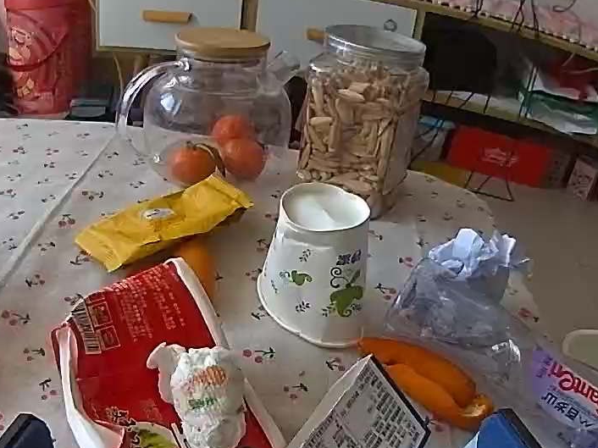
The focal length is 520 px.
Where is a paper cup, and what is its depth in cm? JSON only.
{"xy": [318, 273], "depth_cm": 29.7}
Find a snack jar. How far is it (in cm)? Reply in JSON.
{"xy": [361, 113], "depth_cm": 40.1}
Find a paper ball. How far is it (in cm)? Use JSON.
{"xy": [471, 252], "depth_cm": 29.7}
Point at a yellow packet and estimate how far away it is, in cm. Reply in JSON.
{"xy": [162, 218], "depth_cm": 38.3}
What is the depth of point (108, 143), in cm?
50.4
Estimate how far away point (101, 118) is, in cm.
113.2
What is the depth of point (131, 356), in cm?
24.5
